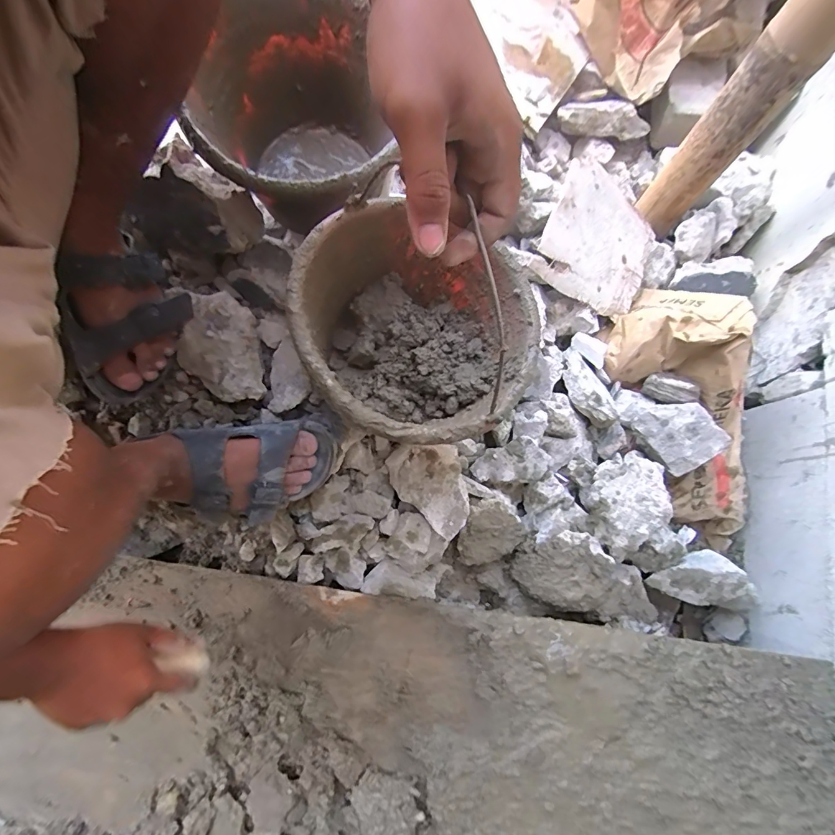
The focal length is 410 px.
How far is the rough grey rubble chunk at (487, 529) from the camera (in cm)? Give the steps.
Edges: (496, 494), (496, 561)
Physical span: about 9.7 cm
Span in pixels = 561 - 494 = 67 px
Depth = focal length * physical span / span in pixels = 410 * 9.7 / 67 = 59.4 cm
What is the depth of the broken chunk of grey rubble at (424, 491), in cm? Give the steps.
Edges: (447, 444), (447, 542)
Physical span: about 13.1 cm
Span in pixels = 542 - 444 = 98 px
Depth = focal length * physical span / span in pixels = 410 * 13.1 / 98 = 54.8 cm
